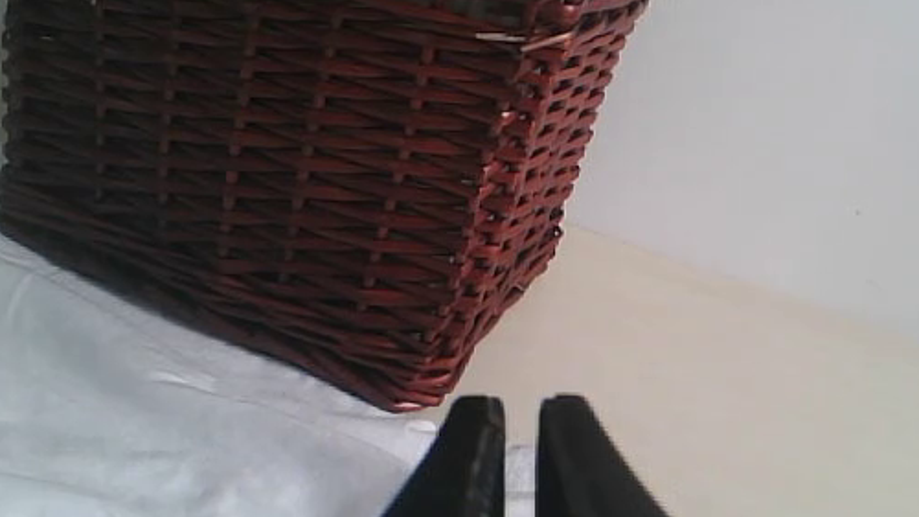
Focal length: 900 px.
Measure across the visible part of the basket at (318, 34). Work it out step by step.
Actual size ≈ 31.4 cm
Edges: (8, 106), (598, 106)
Apparent size = 598 - 8 = 590 px
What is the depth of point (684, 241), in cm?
70.0
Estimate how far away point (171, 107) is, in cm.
43.4
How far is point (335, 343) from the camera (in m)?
0.455
